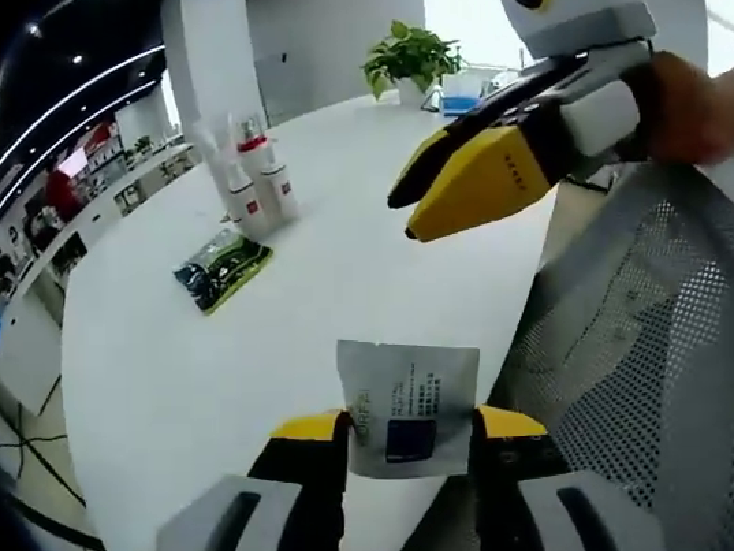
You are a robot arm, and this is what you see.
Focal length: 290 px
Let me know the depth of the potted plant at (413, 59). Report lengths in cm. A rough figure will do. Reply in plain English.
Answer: The camera sees the potted plant at (413, 59) at a depth of 84 centimeters.
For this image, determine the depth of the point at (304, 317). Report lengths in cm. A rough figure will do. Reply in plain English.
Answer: The point at (304, 317) has a depth from the camera of 26 centimeters.
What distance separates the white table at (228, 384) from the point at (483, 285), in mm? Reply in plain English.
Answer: The vector from the white table at (228, 384) to the point at (483, 285) has a length of 246 millimeters.
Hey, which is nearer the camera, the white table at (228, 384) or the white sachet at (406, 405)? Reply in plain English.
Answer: Looking at the white table at (228, 384) and the white sachet at (406, 405), what sits nearer the lens is the white sachet.
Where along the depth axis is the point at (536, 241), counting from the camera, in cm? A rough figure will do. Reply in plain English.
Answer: The point at (536, 241) is at a depth of 29 centimeters.
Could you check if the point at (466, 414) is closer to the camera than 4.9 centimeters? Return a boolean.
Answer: False
